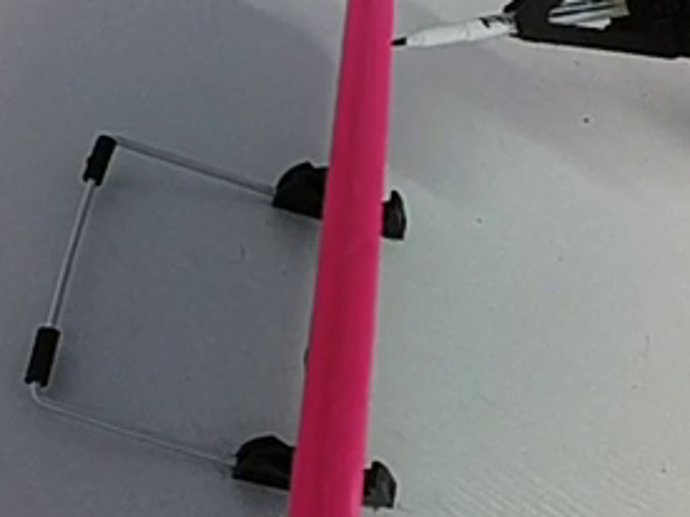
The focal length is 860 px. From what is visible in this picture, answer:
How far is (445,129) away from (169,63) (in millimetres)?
177

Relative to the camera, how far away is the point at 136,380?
38.9cm

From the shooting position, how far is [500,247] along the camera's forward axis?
0.499 meters

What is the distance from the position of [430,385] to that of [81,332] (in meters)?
0.176

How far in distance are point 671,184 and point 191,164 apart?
0.338 metres

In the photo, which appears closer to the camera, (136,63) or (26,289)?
(26,289)

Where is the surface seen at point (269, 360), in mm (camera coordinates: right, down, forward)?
(-37, 50, 415)

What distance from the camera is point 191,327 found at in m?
0.412

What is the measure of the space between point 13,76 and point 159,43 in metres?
0.094

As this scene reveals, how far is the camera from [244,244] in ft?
1.468

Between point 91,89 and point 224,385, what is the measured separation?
0.644 feet

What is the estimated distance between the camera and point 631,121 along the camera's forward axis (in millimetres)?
604

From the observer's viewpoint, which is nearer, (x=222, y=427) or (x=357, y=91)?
(x=357, y=91)

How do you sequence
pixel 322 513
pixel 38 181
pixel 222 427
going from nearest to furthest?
pixel 322 513 → pixel 222 427 → pixel 38 181

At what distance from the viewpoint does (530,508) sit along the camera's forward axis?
1.350 feet

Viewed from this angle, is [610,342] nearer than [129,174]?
No

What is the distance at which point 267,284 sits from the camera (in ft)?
1.438

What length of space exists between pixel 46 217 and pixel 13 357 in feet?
0.265

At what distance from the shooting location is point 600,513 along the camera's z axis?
0.421 metres

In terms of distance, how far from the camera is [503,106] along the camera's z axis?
0.567 metres

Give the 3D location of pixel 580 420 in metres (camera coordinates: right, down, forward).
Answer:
(0.129, 0.088, 0.449)

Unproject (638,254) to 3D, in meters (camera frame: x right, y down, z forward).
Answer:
(0.189, -0.002, 0.530)

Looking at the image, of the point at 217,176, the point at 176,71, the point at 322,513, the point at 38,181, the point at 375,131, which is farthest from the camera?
the point at 176,71
